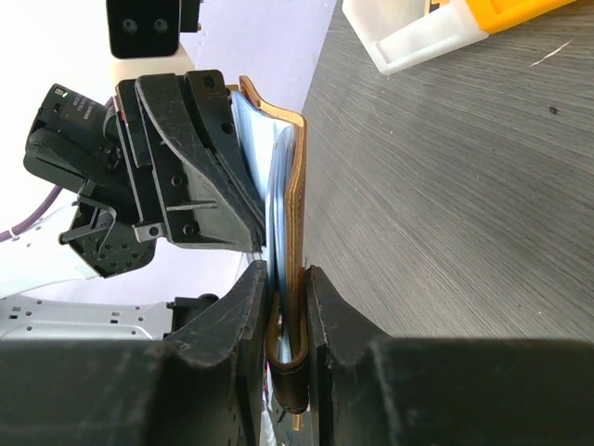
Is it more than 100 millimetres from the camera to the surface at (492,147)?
yes
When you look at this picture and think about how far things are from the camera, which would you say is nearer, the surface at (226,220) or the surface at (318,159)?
I'd say the surface at (226,220).
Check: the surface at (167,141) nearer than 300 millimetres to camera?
yes
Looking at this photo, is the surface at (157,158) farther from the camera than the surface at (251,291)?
yes
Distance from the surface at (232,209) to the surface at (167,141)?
Estimated: 55 millimetres.
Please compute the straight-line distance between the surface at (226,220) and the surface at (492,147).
Straight line: 178 millimetres.
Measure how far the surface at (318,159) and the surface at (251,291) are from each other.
Approximately 445 millimetres.
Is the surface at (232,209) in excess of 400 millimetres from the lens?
no
